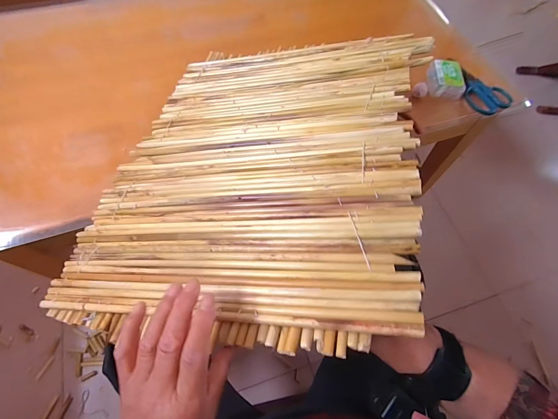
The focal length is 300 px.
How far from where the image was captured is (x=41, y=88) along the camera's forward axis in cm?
57.2

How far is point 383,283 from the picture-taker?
0.825ft

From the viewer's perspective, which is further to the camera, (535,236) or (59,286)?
(535,236)

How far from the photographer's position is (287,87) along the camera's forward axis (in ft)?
1.583

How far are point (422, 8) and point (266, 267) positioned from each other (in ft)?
2.545

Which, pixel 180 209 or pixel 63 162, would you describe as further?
pixel 63 162

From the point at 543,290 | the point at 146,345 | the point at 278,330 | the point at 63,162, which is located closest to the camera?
the point at 146,345

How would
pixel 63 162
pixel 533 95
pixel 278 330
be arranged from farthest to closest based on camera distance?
pixel 533 95 > pixel 63 162 > pixel 278 330

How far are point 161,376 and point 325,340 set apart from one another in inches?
5.03

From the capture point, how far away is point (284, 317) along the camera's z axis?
25.8cm

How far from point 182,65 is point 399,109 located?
1.529 feet

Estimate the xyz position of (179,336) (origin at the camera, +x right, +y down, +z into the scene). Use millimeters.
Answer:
(-74, 95, 225)

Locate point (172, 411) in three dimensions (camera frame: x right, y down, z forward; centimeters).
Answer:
(-7.4, 14.1, 21.0)

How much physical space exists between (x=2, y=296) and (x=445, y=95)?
116.6 centimetres

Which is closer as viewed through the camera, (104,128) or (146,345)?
(146,345)

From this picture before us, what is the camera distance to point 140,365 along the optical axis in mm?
225

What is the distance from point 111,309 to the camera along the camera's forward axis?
32.5 centimetres

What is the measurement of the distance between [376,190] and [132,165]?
0.370 m

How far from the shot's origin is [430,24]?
0.689 meters

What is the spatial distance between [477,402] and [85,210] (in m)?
0.560

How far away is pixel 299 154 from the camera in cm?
37.6

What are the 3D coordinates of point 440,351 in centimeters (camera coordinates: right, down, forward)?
(14.8, 13.0, 27.4)

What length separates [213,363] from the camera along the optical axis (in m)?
0.266
